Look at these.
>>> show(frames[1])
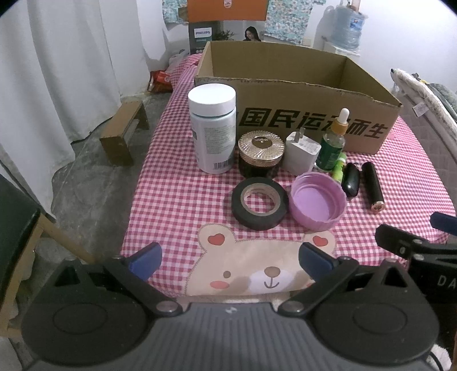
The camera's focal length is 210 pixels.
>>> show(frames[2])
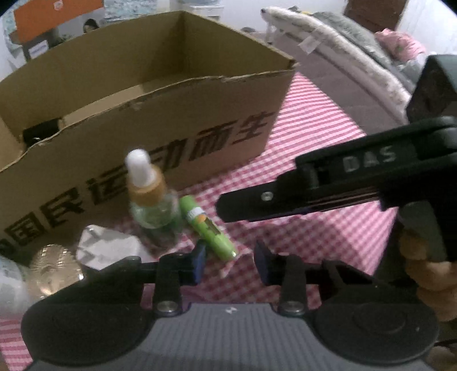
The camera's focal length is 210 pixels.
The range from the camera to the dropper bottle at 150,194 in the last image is 10.6 centimetres.
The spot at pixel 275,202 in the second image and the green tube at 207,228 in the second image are 6.9 centimetres apart.
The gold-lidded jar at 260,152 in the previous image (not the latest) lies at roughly 25.1 centimetres from the camera.
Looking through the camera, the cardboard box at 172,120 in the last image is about 11.7 centimetres away.
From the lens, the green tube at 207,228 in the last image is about 16.2 centimetres away.
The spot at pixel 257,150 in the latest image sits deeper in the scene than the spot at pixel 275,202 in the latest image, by 10.1 centimetres.
